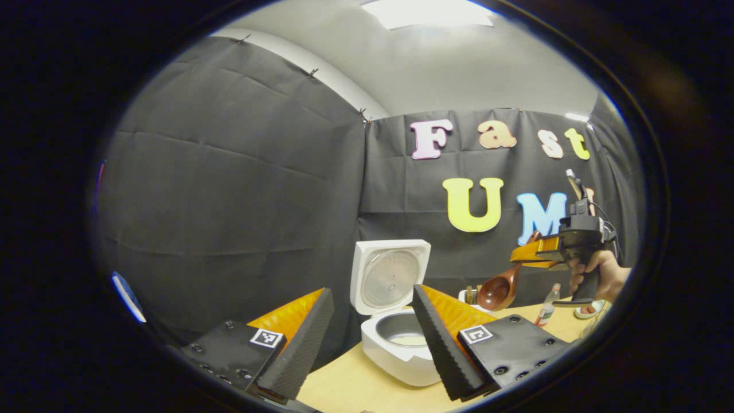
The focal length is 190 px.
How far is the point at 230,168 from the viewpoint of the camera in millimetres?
485

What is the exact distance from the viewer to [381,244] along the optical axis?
43.2cm

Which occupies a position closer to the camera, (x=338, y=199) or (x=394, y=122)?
(x=338, y=199)

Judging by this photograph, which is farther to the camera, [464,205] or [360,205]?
[360,205]

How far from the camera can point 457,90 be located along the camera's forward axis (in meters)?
2.025

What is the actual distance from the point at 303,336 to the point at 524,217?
1.059m

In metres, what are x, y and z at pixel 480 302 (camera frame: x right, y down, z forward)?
(0.253, 0.243, 0.309)

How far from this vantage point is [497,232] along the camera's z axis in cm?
76.6

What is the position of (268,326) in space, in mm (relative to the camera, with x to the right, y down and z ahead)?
(-61, 81, 75)

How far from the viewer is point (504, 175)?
801mm

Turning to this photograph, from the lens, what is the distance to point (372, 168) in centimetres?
119.1

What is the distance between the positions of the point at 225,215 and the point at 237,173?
172mm

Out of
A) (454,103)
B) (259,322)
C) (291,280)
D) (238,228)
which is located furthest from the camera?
(454,103)

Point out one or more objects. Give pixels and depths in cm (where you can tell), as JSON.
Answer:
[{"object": "wooden spoon", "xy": [499, 289], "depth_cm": 29.4}, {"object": "wooden table", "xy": [355, 384]}]

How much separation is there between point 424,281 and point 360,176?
843 millimetres

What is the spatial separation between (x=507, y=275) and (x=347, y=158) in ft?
3.464

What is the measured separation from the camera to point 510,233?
2.393 ft

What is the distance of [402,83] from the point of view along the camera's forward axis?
7.404 feet
